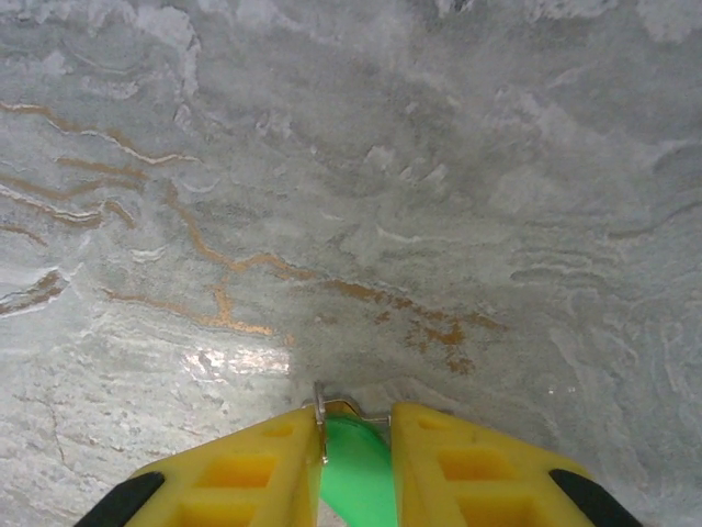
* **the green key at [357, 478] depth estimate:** 98 mm
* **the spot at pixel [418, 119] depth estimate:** 81 mm
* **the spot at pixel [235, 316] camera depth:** 98 mm
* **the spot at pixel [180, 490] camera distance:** 61 mm
